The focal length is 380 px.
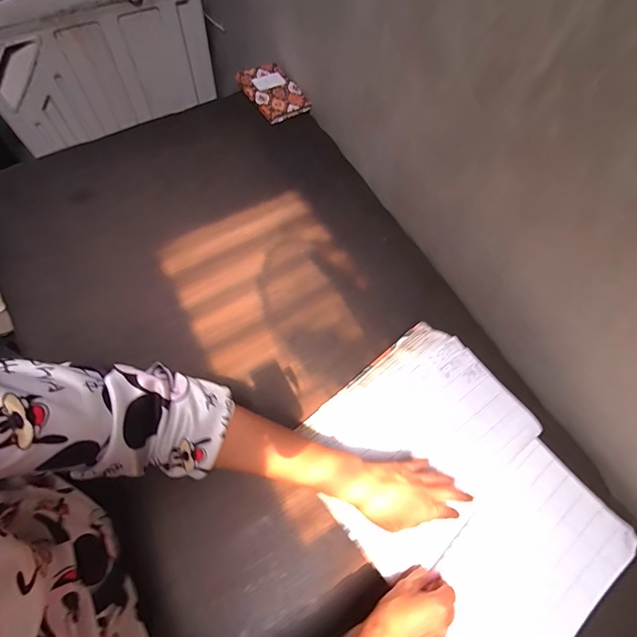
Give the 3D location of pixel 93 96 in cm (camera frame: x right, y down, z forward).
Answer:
(-55.4, -54.6, 92.9)

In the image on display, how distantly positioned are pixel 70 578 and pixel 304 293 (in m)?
0.47

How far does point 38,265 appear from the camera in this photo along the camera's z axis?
66.4 cm

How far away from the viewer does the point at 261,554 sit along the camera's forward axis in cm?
52.2

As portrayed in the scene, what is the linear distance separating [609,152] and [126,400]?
51.1 centimetres

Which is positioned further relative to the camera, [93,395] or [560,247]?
[560,247]

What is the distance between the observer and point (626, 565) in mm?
511

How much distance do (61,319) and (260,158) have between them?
1.617ft

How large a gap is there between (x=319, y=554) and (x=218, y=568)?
0.454ft

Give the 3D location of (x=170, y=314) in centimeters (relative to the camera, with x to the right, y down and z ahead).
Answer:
(-25.0, -0.7, 63.8)

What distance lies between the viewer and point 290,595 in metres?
0.50

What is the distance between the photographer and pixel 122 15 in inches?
31.46

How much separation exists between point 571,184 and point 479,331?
27.2cm

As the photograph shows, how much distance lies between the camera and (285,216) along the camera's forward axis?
71.8 cm

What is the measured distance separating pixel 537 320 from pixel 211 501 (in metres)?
0.55

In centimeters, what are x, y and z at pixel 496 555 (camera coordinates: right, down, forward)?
(24.4, 32.6, 51.7)

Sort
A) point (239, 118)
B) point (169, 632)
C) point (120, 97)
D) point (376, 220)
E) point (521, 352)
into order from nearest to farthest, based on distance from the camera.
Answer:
point (169, 632) < point (521, 352) < point (376, 220) < point (239, 118) < point (120, 97)

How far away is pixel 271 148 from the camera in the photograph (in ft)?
2.67

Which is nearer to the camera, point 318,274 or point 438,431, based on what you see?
point 438,431

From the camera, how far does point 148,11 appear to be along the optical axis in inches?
32.16

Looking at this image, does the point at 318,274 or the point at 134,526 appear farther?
the point at 318,274

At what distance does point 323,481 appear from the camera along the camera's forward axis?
0.37 metres

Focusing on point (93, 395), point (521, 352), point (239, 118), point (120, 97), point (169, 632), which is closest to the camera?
point (93, 395)
